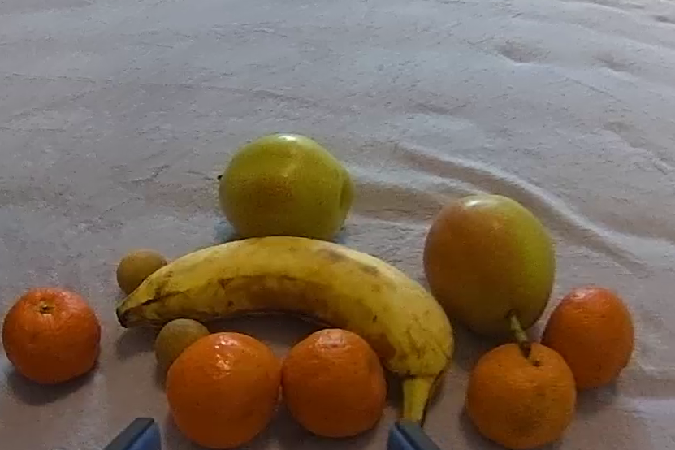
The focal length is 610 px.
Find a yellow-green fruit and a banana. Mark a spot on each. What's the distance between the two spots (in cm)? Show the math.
Yellow-green fruit: pixel (284, 186), depth ~ 30.3 cm
Banana: pixel (292, 285), depth ~ 27.5 cm
Offset across the image ~ 5.0 cm
Depth offset = 30.3 - 27.5 = 2.8 cm
Straight-line distance = sqrt(offset across the image**2 + depth offset**2) = sqrt(5.0**2 + 2.8**2) = 5.7 cm
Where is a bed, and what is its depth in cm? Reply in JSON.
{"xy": [365, 10], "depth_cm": 55.6}
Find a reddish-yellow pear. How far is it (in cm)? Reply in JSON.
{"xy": [488, 261], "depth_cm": 25.7}
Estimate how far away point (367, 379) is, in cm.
24.0
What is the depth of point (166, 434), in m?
0.253
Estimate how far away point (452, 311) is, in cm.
27.4
